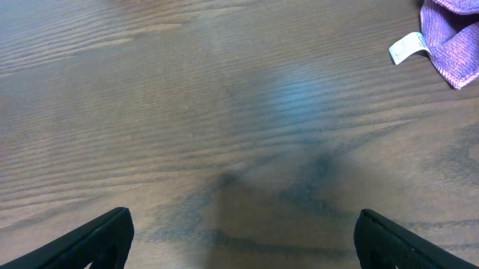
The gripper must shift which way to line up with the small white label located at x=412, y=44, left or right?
Right.
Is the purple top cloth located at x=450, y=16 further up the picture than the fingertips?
Yes.
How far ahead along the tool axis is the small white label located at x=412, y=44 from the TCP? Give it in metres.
Around 0.154 m.
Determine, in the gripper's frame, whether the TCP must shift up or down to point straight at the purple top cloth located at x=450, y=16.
Up.
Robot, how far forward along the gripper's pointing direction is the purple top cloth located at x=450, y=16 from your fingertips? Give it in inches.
Around 6.6 in.
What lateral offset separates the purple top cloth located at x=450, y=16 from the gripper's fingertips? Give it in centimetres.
18.6 cm to the right.
